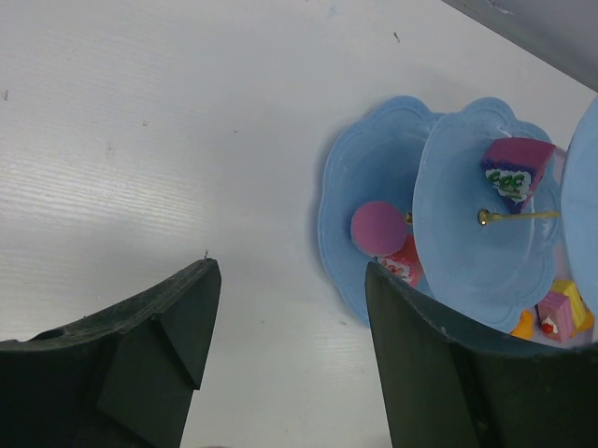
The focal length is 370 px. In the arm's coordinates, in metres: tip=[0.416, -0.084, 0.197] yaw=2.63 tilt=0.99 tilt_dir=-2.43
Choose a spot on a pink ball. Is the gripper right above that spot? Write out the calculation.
Pink ball: pixel (378, 226)
Spot straight below the gripper: (201, 248)
Offset right in the picture ≈ 0.163 m
Offset up in the picture ≈ 0.020 m
Picture right, in the arm's axes = (cos(yaw), sin(yaw)) = (cos(2.63), sin(2.63)) = (-0.872, 0.490)
Picture up, in the arm's axes = (-sin(yaw), cos(yaw)) = (-0.490, -0.872)
Move = offset right × picture right + offset up × picture up = 0.163 × (-0.872, 0.490) + 0.020 × (-0.490, -0.872) = (-0.152, 0.062) m
Goal = tip + move = (0.416, -0.084) + (-0.152, 0.062) = (0.264, -0.022) m
Distance to move = √((-0.152)² + 0.062²) = 0.164 m
Lined up (within 0.02 m)? 0.164 ≥ 0.02, so no
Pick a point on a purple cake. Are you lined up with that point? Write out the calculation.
Purple cake: pixel (516, 162)
Spot straight below the gripper: (201, 248)
Offset right in the picture ≈ 0.230 m
Offset up in the picture ≈ 0.073 m
Picture right, in the arm's axes = (cos(yaw), sin(yaw)) = (cos(2.63), sin(2.63)) = (-0.872, 0.490)
Picture up, in the arm's axes = (-sin(yaw), cos(yaw)) = (-0.490, -0.872)
Move = offset right × picture right + offset up × picture up = 0.230 × (-0.872, 0.490) + 0.073 × (-0.490, -0.872) = (-0.236, 0.049) m
Goal = tip + move = (0.416, -0.084) + (-0.236, 0.049) = (0.180, -0.035) m
Distance to move = √((-0.236)² + 0.049²) = 0.241 m
Lined up (within 0.02 m)? 0.241 ≥ 0.02, so no
